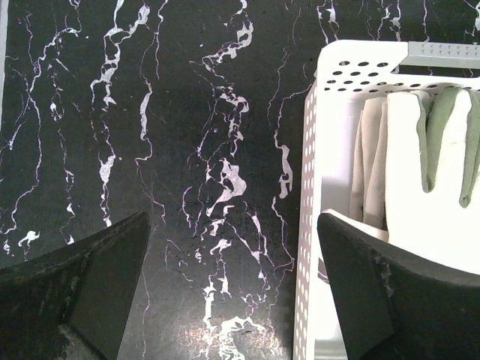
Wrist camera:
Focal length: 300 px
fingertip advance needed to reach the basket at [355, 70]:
14 cm
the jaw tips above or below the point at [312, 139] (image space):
below
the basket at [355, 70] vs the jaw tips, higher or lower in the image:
higher
